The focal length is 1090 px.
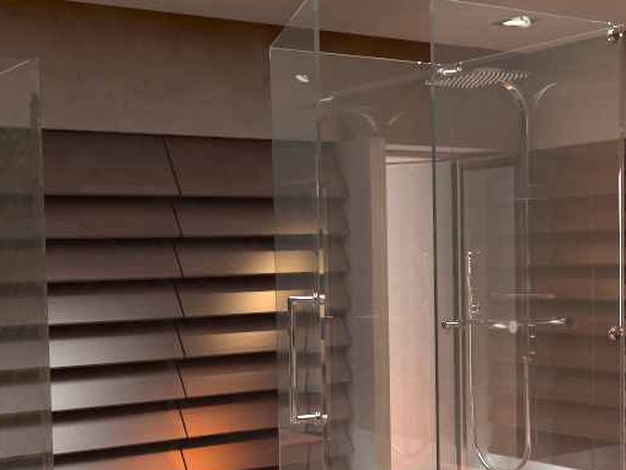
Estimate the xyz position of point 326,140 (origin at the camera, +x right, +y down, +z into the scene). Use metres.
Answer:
(0.05, -0.36, 4.31)

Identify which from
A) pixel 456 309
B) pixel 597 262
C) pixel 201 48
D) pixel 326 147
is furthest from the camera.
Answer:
pixel 201 48

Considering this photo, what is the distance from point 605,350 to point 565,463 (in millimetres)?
436

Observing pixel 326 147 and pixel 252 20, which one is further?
pixel 252 20

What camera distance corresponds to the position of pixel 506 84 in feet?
12.0

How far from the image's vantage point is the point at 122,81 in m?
5.01

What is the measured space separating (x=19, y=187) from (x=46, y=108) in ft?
9.08

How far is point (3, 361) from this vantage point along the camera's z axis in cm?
208

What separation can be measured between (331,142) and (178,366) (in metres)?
1.45

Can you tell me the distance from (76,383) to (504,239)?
2.15 meters

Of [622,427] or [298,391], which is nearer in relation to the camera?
[298,391]

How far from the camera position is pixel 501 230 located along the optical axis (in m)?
3.61

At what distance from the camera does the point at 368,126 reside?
14.6ft

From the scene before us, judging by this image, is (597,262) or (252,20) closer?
(597,262)

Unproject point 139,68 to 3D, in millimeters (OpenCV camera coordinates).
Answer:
(-799, -763, 5061)

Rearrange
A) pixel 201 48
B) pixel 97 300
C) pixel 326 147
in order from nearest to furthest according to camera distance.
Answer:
pixel 326 147 < pixel 97 300 < pixel 201 48

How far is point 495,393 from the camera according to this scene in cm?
358

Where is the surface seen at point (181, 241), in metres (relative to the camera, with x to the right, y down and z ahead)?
(-0.63, 0.03, 5.17)

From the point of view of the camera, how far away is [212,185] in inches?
205

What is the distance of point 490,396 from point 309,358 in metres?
0.61

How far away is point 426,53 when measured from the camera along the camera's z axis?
20.0 feet

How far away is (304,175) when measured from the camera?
3.52 metres

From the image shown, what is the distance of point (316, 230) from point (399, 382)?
1363 millimetres
